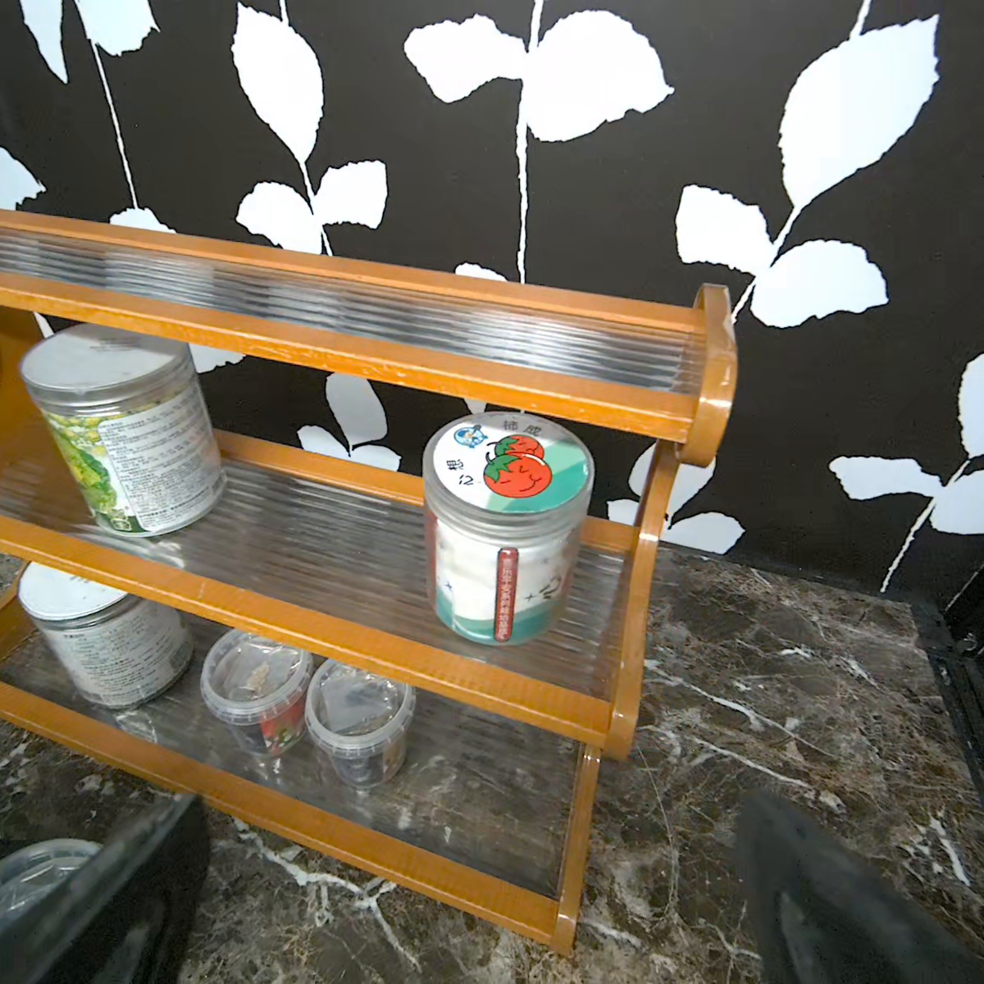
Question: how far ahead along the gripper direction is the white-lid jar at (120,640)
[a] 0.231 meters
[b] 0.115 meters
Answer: a

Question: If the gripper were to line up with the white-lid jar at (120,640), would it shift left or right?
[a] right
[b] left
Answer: b

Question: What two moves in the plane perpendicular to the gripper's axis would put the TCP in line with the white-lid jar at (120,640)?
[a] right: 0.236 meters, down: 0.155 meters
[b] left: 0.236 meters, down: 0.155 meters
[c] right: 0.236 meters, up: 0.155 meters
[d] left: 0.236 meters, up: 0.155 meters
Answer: b

